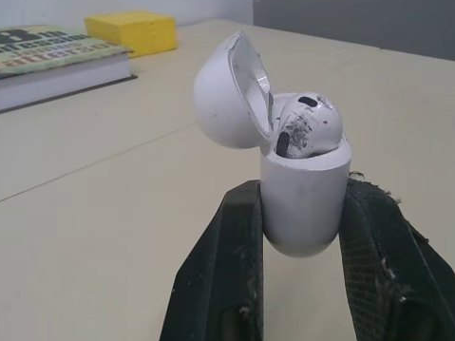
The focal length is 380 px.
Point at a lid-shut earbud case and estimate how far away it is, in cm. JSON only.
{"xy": [236, 109], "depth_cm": 7.0}
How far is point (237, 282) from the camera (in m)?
0.062
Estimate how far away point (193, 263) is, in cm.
6.7
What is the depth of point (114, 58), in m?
0.457
